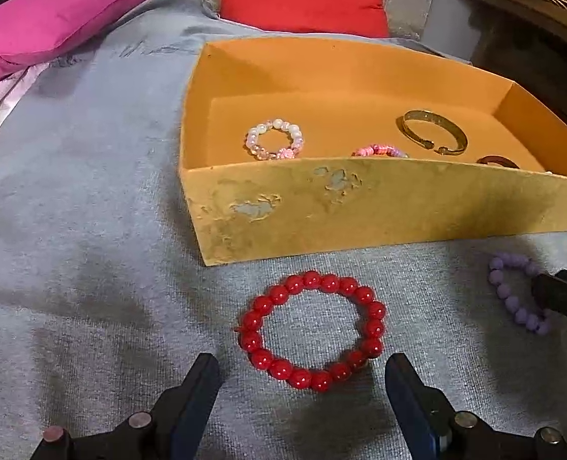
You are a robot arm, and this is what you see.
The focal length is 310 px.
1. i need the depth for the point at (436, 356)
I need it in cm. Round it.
Approximately 13 centimetres.
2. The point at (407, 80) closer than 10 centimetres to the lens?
No.
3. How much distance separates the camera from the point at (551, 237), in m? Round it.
Approximately 0.19 metres.
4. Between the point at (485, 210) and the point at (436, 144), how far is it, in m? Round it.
Approximately 0.11 metres.
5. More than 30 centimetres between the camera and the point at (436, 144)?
No.
